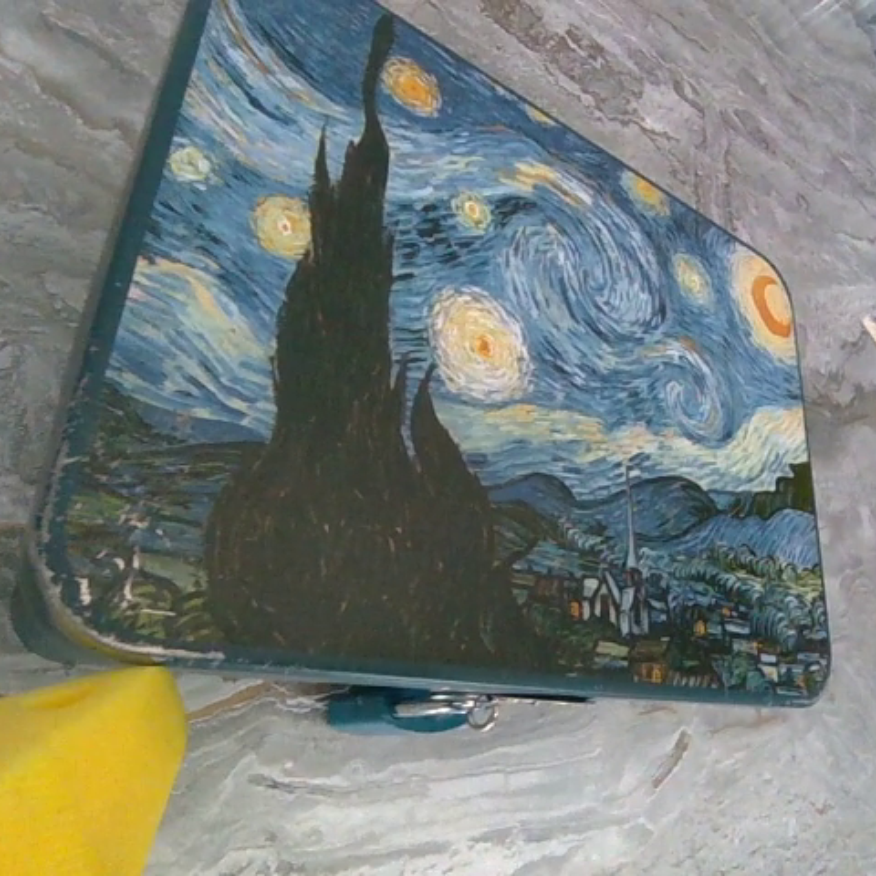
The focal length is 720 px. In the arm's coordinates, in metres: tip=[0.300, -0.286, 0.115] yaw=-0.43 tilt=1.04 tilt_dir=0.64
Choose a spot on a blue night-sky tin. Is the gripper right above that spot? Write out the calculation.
Blue night-sky tin: at (484, 347)
Going straight down, the gripper lands at: (267, 724)
Gap right in the image ≈ 0.004 m
Gap up in the image ≈ 0.065 m
Image right, in the arm's axes = (cos(yaw), sin(yaw)) = (cos(-0.43), sin(-0.43)) = (0.909, -0.417)
Image up, in the arm's axes = (-sin(yaw), cos(yaw)) = (0.417, 0.909)
Move = gap right * image right + gap up * image up = 0.004 * (0.909, -0.417) + 0.065 * (0.417, 0.909) = (0.031, 0.057) m
Target = tip + move = (0.300, -0.286) + (0.031, 0.057) = (0.331, -0.229) m
Length of the move = sqrt(0.031^2 + 0.057^2) = 0.065 m
Lined up (within 0.02 m)? 0.065 >= 0.02, so no
